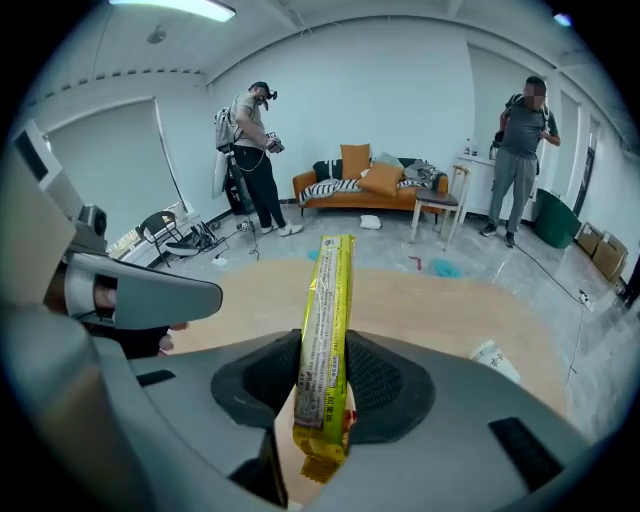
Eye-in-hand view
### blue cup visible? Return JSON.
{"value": false}

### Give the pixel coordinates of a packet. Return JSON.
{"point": [327, 340]}

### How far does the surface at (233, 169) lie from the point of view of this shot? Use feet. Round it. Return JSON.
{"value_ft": 7}

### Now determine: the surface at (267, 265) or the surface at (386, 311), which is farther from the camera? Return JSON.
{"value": "surface at (267, 265)"}

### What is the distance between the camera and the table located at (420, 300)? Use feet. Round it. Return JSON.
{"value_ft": 1}

